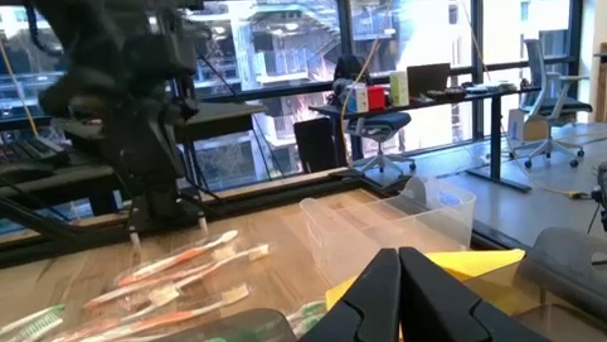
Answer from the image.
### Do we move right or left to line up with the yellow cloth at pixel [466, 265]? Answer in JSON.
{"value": "right"}

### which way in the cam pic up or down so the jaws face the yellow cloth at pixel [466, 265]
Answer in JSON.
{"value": "down"}

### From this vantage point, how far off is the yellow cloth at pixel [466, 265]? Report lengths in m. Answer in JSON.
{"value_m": 0.424}

